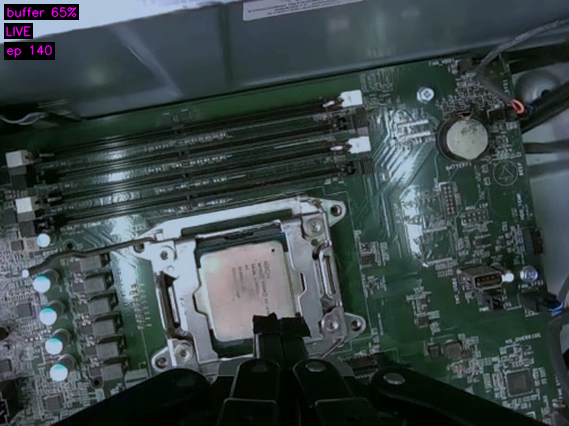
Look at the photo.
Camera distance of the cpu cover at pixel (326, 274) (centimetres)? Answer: 20.8 centimetres
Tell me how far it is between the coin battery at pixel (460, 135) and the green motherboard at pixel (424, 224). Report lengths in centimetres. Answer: 4.6 centimetres
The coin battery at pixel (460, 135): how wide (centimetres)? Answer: 2.4 centimetres
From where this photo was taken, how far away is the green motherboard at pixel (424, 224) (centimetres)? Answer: 21.7 centimetres
